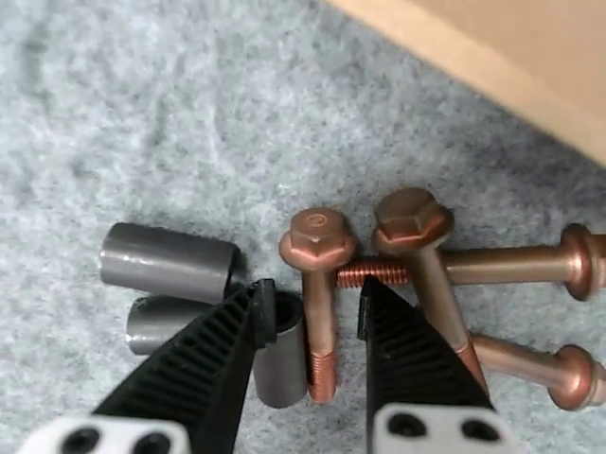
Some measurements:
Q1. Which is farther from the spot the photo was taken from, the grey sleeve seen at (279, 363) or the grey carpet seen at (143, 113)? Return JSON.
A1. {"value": "grey sleeve"}

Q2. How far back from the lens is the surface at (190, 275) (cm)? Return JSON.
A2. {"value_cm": 12.0}

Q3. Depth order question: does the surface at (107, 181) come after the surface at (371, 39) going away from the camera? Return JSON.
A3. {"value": true}

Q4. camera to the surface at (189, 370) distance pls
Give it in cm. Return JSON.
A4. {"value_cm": 9.3}

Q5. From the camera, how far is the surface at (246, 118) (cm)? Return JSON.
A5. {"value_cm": 10.1}

